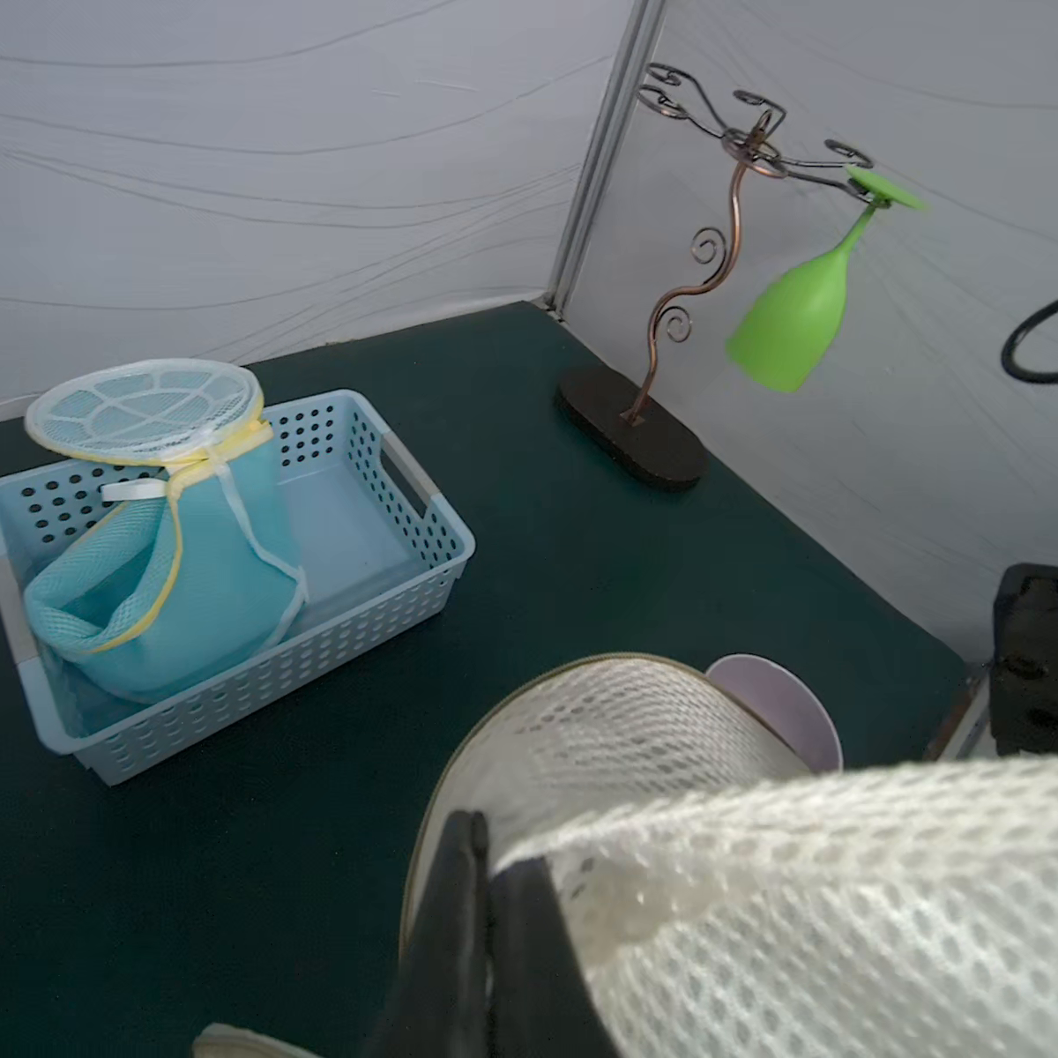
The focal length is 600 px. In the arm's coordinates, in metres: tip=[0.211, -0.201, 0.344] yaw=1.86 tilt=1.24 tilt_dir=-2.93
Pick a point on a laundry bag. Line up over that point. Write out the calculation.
Laundry bag: pixel (173, 592)
Going straight down, the gripper lands at: (352, 1042)
Error right in the picture ≈ -0.151 m
Error up in the picture ≈ 0.202 m
Picture right, in the arm's axes = (cos(yaw), sin(yaw)) = (cos(1.86), sin(1.86)) = (-0.285, 0.958)
Picture up, in the arm's axes = (-sin(yaw), cos(yaw)) = (-0.958, -0.285)
Move = error right * picture right + error up * picture up = -0.151 * (-0.285, 0.958) + 0.202 * (-0.958, -0.285) = (-0.150, -0.202) m
New position = tip + move = (0.211, -0.201) + (-0.150, -0.202) = (0.061, -0.403) m
Length of the move = sqrt((-0.150)^2 + (-0.202)^2) = 0.252 m
Lined up to begin with (within 0.02 m)? 0.252 >= 0.02, so no
